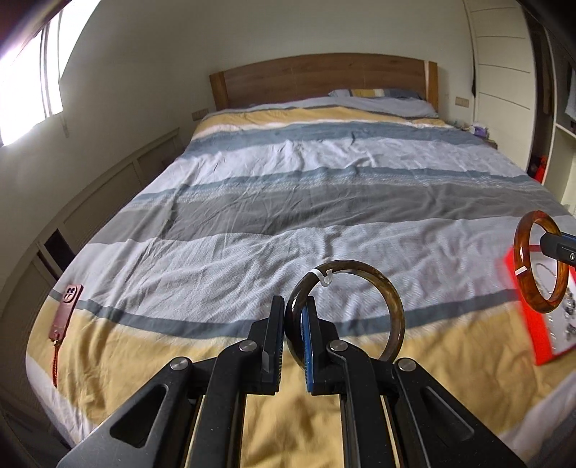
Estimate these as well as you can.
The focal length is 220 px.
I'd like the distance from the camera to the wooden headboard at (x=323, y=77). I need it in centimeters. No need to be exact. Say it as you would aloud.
One hundred thirty centimetres
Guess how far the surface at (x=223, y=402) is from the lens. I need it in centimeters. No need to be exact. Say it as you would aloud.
Four centimetres
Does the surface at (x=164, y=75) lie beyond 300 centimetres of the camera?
No
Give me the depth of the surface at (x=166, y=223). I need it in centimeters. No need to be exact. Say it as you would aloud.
Forty-five centimetres
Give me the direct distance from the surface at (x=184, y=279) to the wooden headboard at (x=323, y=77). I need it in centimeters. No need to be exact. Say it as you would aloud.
One hundred sixty-nine centimetres
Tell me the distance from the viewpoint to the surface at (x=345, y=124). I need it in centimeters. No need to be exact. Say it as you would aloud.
Ninety-eight centimetres
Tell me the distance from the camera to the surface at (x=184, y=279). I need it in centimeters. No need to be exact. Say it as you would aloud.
Thirty-two centimetres
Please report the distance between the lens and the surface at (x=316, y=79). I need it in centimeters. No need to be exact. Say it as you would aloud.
One hundred thirty-one centimetres
